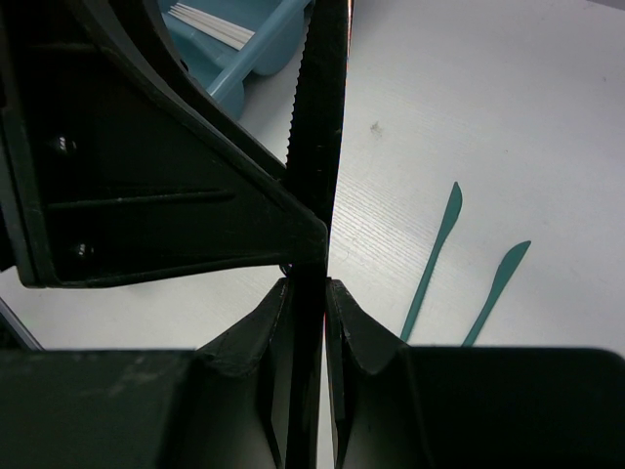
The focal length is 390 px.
camera-nearest of the surface at (215, 209) and the surface at (473, 75) - the surface at (215, 209)
more distant: the surface at (394, 121) or the surface at (344, 19) - the surface at (394, 121)
the surface at (361, 161) observed depth - 0.435 m
closest between the surface at (273, 227) and the surface at (551, 286) - the surface at (273, 227)
Distance (the surface at (394, 121), the surface at (551, 286)) - 0.235 m
line length the surface at (273, 227) to the surface at (361, 161) - 0.330 m
